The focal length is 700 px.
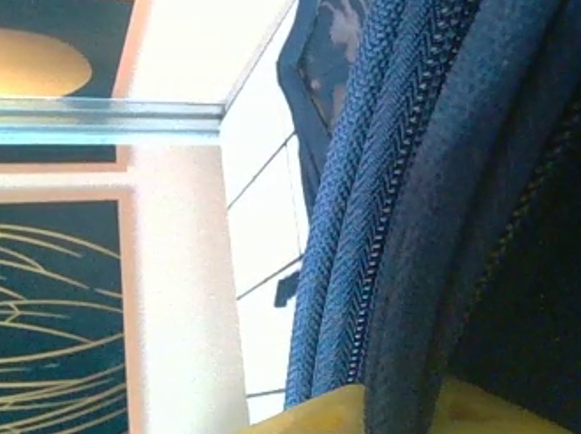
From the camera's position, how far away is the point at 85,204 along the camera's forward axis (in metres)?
0.810

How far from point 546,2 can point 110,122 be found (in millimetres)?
800

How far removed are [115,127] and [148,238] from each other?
133 millimetres

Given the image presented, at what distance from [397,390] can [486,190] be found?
0.022 m

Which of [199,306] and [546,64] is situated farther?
[199,306]

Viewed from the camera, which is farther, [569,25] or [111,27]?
[111,27]

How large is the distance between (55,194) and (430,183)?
2.581 feet

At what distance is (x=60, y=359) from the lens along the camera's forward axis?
76.1 centimetres

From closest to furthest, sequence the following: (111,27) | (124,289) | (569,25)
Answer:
(569,25) < (111,27) < (124,289)

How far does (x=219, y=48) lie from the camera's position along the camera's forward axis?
0.715 meters

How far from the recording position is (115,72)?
74.9 cm

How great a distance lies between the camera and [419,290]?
0.066 meters

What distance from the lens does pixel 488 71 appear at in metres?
0.061

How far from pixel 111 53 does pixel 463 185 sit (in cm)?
68.9

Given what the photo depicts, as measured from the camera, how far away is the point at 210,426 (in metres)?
0.778

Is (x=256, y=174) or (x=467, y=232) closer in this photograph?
(x=467, y=232)

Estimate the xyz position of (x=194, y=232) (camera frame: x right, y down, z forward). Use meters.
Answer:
(-0.109, 0.017, 0.834)

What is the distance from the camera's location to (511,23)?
6.0cm

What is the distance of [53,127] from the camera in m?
0.795

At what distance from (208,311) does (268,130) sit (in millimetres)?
264

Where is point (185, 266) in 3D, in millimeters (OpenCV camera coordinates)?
(-117, 55, 822)

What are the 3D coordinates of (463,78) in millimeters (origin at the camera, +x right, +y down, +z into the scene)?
(16, -13, 63)

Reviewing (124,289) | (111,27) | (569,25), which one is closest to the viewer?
(569,25)
